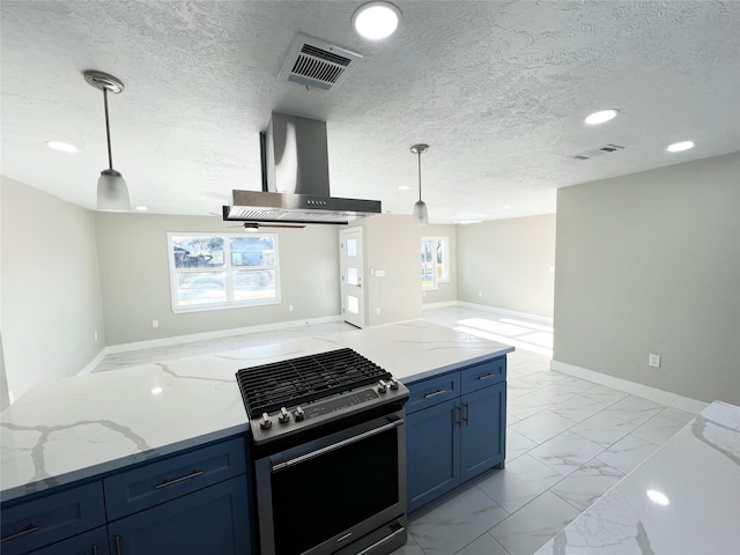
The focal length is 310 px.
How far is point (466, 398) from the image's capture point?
1959 millimetres

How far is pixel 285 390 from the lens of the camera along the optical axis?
149cm

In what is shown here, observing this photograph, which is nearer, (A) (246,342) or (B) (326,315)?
(A) (246,342)

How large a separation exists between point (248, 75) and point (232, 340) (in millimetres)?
5168

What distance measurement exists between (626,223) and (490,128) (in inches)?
91.3

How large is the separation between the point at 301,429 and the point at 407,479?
87 cm

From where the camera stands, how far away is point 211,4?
0.97 metres

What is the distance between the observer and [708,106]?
1741 mm

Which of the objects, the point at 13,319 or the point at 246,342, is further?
the point at 246,342

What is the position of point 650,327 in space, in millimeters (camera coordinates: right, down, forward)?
(2849, 511, 3143)

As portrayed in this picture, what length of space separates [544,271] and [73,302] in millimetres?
7933

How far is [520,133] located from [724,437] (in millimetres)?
1869

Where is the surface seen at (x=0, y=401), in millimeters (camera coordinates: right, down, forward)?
(-1946, 655, 1629)

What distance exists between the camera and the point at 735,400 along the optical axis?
2643 millimetres

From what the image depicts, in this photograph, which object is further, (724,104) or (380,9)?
(724,104)

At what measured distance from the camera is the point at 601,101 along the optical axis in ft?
5.43

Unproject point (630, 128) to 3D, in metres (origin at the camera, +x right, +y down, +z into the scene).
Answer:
(1.71, -0.98, 2.03)

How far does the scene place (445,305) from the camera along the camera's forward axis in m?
8.56

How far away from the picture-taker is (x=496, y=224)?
748 cm

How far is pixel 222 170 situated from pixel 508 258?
6.42 m

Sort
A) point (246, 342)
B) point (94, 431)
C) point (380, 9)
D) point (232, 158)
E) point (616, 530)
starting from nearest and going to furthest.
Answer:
1. point (616, 530)
2. point (380, 9)
3. point (94, 431)
4. point (232, 158)
5. point (246, 342)

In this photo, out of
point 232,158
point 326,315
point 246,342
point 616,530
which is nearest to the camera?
point 616,530

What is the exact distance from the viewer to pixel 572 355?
12.5 feet
